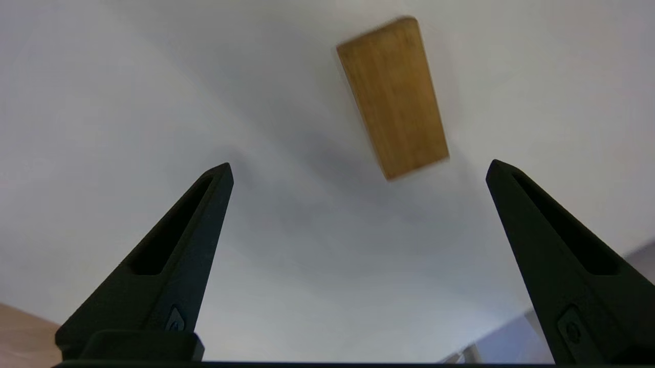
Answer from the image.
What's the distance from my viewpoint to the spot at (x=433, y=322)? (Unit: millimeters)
324 millimeters
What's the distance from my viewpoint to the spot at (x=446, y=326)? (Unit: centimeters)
32.9 centimeters
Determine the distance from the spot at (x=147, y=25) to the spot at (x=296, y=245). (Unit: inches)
6.9 inches
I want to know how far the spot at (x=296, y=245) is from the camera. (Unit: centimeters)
26.5 centimeters
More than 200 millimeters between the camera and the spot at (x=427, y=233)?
Yep
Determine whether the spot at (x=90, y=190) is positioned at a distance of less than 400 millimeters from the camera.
Yep
